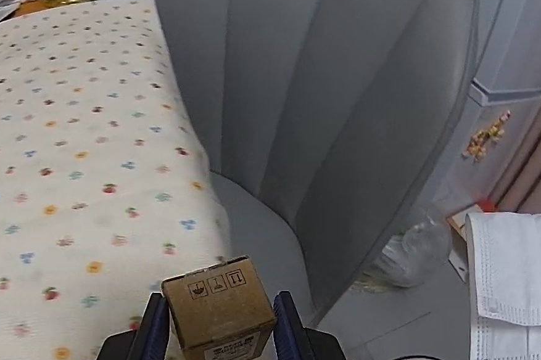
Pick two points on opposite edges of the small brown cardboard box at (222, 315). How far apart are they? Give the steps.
True span: about 3.1 cm
Edge pixels: (176, 331), (268, 301)
Span in pixels = sqrt((268 - 176)^2 + (331 - 301)^2) = 97 px
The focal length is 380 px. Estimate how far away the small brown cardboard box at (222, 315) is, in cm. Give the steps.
Distance = focal length * true span / span in pixels = 380 * 3.1 / 97 = 12.1 cm
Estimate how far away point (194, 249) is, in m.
0.191
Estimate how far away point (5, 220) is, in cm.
19.4
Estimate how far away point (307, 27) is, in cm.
45.8
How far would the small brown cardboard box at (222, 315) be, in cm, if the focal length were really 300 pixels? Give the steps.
Distance = focal length * true span / span in pixels = 300 * 3.1 / 97 = 9.6 cm
